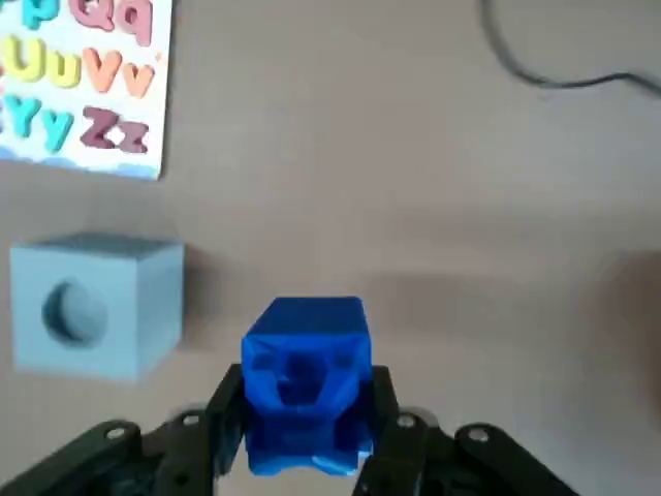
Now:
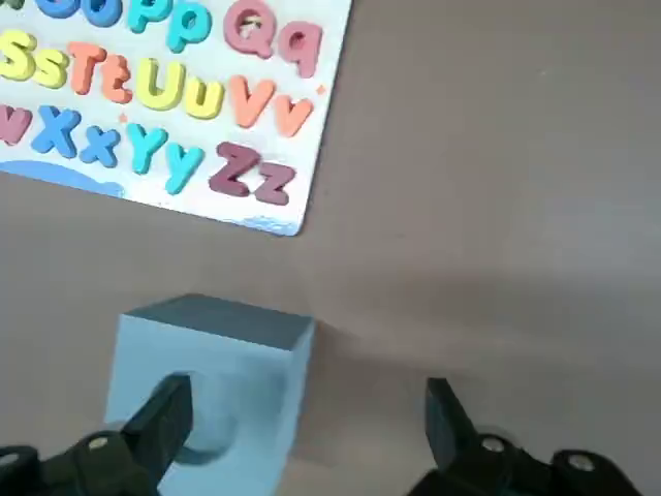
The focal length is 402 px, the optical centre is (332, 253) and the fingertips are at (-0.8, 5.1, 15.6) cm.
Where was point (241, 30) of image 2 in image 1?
[85, 7]
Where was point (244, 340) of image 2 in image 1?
[102, 256]
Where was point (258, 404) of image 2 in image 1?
[120, 300]
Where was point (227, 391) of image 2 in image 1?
[97, 294]
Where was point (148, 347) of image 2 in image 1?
[34, 269]
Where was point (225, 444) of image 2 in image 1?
[101, 331]
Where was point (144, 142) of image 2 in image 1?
[21, 110]
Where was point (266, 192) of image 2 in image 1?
[128, 145]
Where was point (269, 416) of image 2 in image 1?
[129, 308]
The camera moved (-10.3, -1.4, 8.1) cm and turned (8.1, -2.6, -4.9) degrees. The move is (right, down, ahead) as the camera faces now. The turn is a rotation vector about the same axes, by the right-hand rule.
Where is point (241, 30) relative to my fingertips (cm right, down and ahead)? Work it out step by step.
In image 1: (85, 7)
Lens distortion: small
Without the rotation = (85, 7) rotated by (-8.1, 2.6, 4.9) degrees = (143, 67)
Disparity in x = 143 − 241 = -98 px
Pixels from centre = 143 − 332 = -189 px
Depth = (focal length × move right − pixels from centre × move ahead) / disparity = (402 × (-10.3) − (-189) × 8.1) / (-98) = (-4140.6 − (-1530.9)) / (-98) = -2609.7 / (-98) = 26.6 cm
Right of the camera ≈ -6.1 cm
Down from the camera ≈ -14.9 cm
Offset = (right, down, depth) − fingertips = (-6.1, -14.9, 26.6) − (-0.8, 5.1, 15.6) = (-5.3, -20.0, 11.0) cm
If I closed now, would that point be between the fingertips? no
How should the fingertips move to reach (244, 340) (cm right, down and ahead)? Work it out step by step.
In image 1: (102, 256)
Lens distortion: small
Without the rotation = (102, 256) rotated by (-8.1, 2.6, 4.9) degrees = (122, 294)
Disparity in x = 122 − 244 = -122 px
Pixels from centre = 122 − 332 = -210 px
Depth = (focal length × move right − pixels from centre × move ahead) / disparity = (402 × (-10.3) − (-210) × 8.1) / (-122) = (-4140.6 − (-1701)) / (-122) = -2439.6 / (-122) = 20.0 cm
Right of the camera = (x − centre x) × depth / focal length = (244 − 332) × 20.0 / 402 = -4.4 cm
Down from the camera = (y − centre y) × depth / focal length = (340 − 253) × 20.0 / 402 = 4.3 cm
Offset = (right, down, depth) − fingertips = (-4.4, 4.3, 20.0) − (-0.8, 5.1, 15.6) = (-3.6, -0.8, 4.4) cm
If I closed now, would that point be between the fingertips? no
